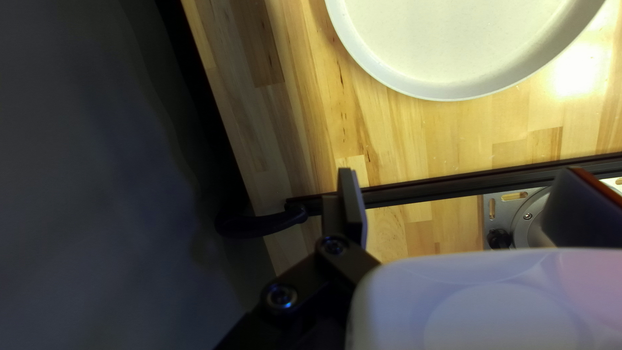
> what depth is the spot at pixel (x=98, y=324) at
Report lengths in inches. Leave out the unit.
12.7
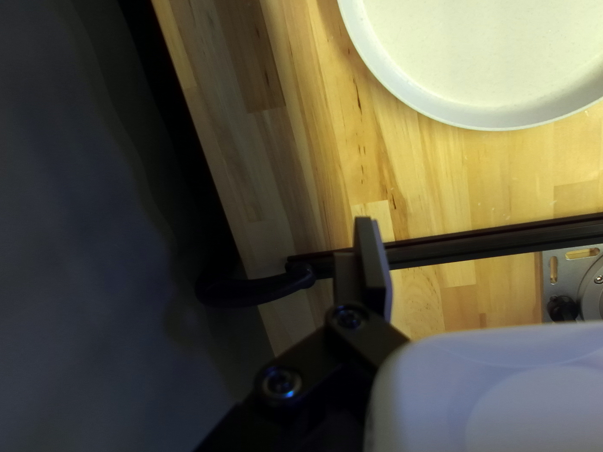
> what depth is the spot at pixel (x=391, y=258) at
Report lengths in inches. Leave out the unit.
16.4
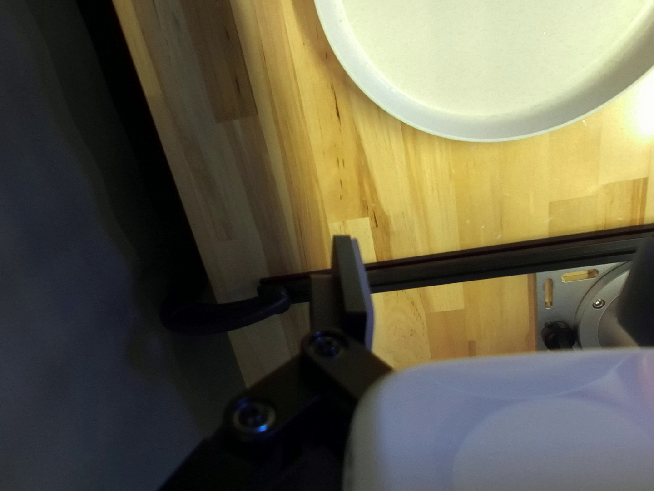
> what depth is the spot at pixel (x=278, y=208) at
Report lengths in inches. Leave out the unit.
16.2
